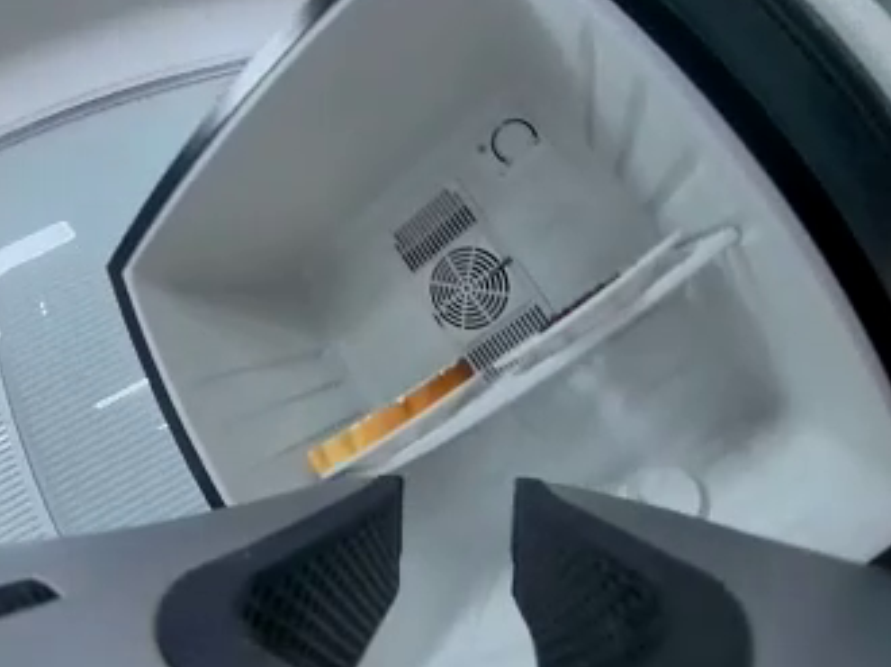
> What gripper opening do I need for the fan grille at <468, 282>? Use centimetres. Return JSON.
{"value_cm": 7.8}
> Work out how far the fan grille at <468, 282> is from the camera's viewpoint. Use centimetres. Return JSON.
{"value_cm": 39.8}
